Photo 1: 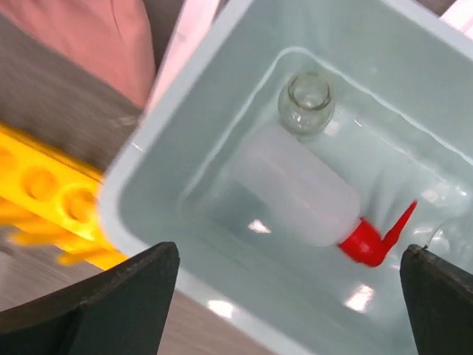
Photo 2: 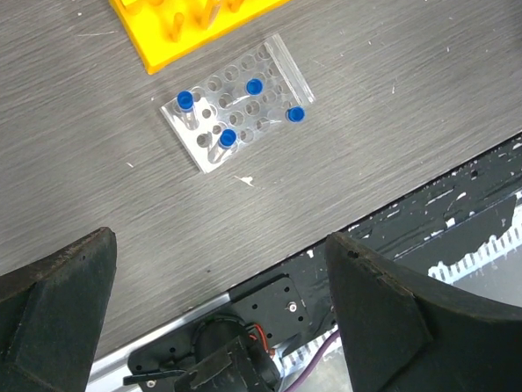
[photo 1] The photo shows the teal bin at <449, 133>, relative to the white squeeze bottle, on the right.
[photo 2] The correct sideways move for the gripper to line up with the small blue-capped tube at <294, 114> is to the right.
